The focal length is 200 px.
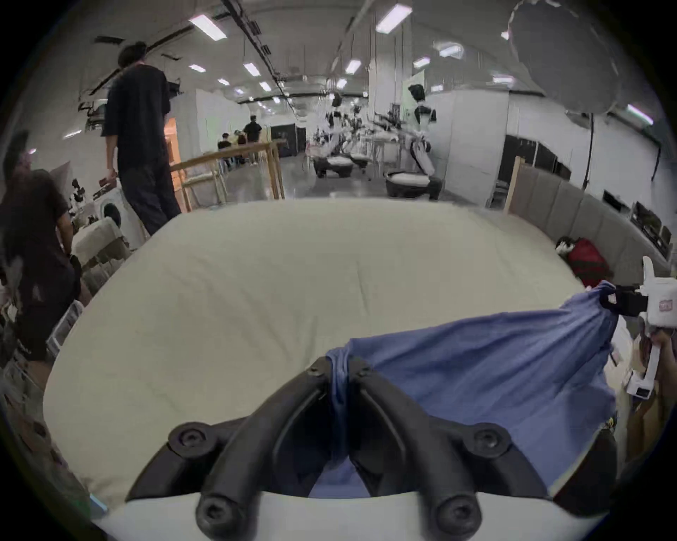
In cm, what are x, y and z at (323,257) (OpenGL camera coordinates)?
(-3.8, 3.3, -49.2)

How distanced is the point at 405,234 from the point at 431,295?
28.1 cm

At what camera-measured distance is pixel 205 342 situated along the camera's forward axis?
0.28 m

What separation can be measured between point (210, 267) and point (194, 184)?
102.51 inches

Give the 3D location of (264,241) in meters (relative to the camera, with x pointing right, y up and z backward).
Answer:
(-0.221, 0.090, -0.567)

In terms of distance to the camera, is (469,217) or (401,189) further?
(401,189)

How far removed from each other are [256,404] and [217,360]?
102mm

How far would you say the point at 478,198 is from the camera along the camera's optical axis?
2268 mm

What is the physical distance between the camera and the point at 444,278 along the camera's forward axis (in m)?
0.43

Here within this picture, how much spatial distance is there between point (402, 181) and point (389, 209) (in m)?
1.67

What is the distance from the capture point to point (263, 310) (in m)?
0.35

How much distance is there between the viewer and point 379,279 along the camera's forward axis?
0.43m

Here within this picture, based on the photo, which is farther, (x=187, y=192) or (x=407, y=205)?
(x=187, y=192)

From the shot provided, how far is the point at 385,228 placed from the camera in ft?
2.11

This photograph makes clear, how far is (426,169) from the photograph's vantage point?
7.056 feet

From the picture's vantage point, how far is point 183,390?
0.21m

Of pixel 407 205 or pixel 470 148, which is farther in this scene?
pixel 470 148

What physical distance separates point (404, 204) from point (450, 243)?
0.38m

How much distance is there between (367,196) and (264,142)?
1.54 m

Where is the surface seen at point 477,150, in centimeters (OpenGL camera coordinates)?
(192.5, 167.9, -199.7)

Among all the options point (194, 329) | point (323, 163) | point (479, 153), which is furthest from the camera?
point (323, 163)

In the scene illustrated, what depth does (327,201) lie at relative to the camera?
0.86 meters

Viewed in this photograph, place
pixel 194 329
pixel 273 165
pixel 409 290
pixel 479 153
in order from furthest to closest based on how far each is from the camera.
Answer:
pixel 479 153, pixel 273 165, pixel 409 290, pixel 194 329
